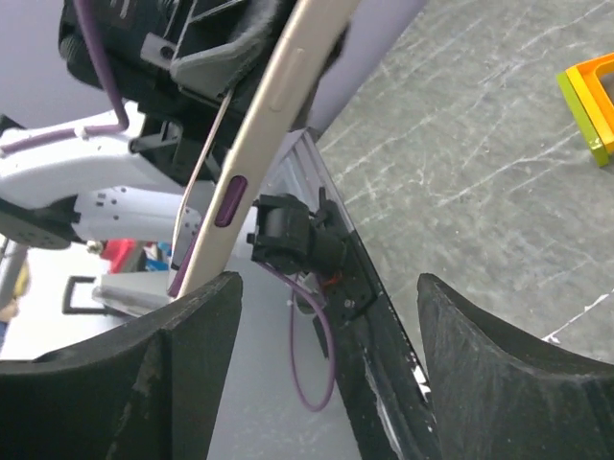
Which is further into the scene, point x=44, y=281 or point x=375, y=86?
point x=44, y=281
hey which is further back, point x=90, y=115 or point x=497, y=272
point x=90, y=115
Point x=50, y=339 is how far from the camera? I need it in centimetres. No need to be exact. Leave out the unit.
255
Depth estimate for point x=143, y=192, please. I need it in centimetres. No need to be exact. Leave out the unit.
48
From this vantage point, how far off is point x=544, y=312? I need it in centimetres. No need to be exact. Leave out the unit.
36
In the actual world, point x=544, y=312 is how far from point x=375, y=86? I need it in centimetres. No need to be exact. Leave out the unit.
45
